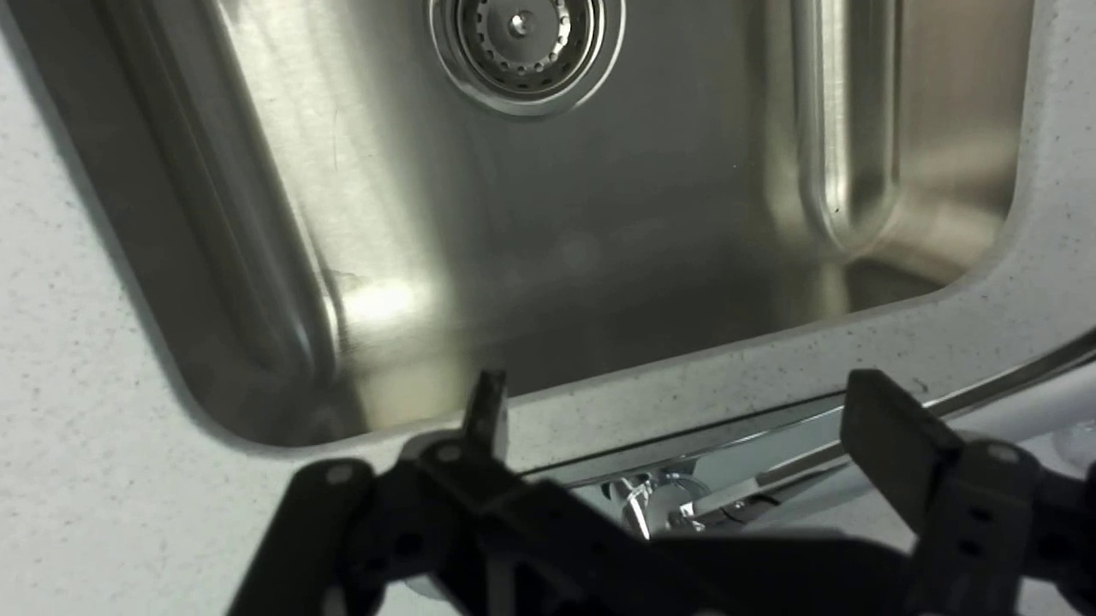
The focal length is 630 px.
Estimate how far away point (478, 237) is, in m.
0.407
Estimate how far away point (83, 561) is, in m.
0.272
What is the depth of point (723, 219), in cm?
42.1
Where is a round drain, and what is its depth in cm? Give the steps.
Pixel: (527, 50)
Endpoints: (441, 58), (615, 58)
Apparent size = 615 - 441 = 174 px
Real size ≈ 10.6 cm
Distance from the camera = focal length · real size / apparent size = 630 · 10.6 / 174 = 38.4 cm
